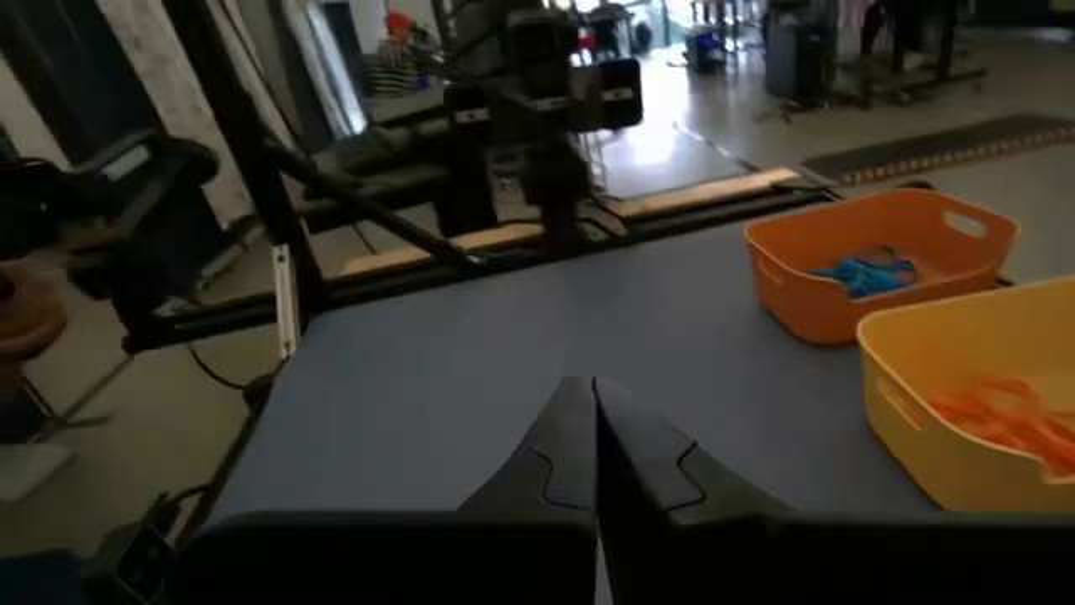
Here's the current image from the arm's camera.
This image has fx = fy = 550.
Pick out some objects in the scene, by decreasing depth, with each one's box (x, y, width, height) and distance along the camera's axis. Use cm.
black floor mat: [803, 114, 272, 73], 303.0 cm
orange plastic basket: [746, 190, 274, 155], 52.3 cm
orange plastic basket: [858, 277, 217, 236], 39.9 cm
orange ribbon: [929, 378, 146, 99], 37.0 cm

